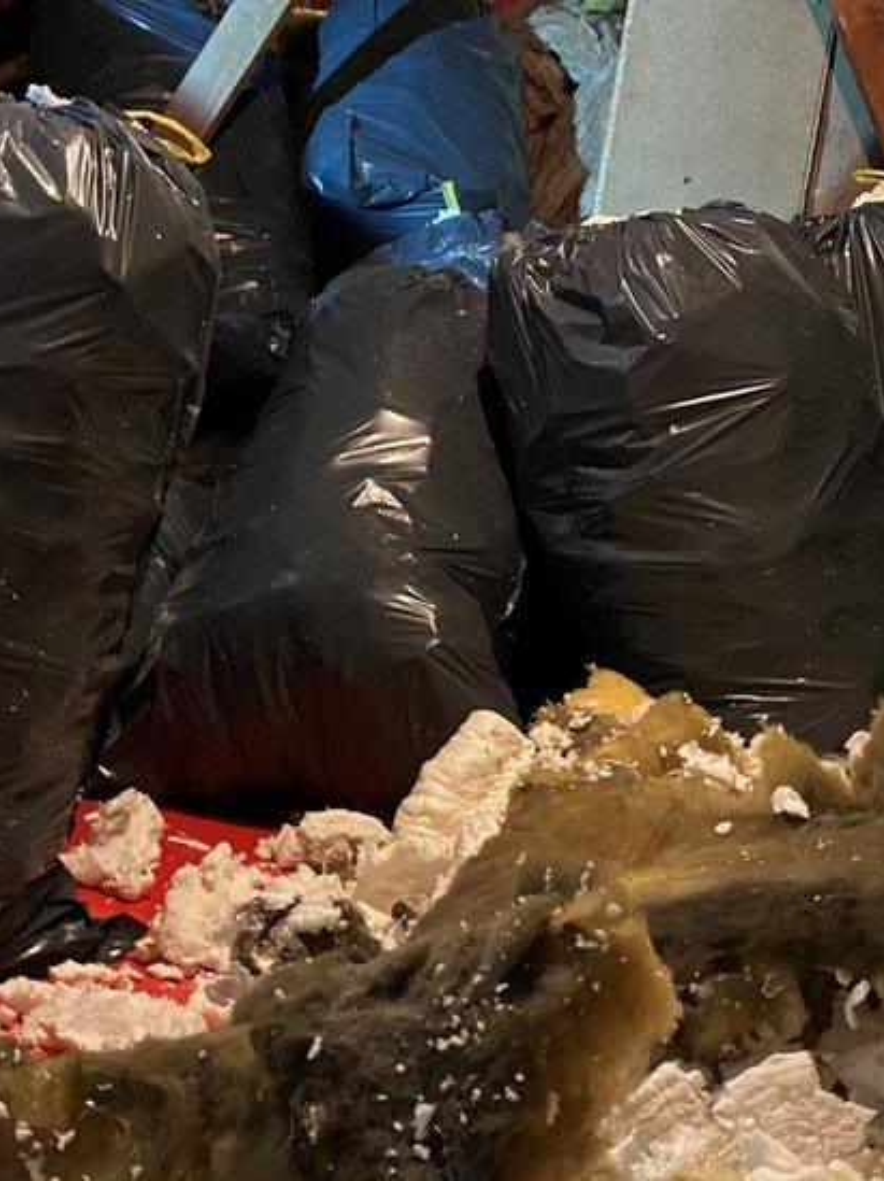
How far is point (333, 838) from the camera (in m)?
1.438
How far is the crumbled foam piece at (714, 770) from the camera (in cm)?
130.5
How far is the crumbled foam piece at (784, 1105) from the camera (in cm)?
97.9
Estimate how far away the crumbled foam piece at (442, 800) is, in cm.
132.6
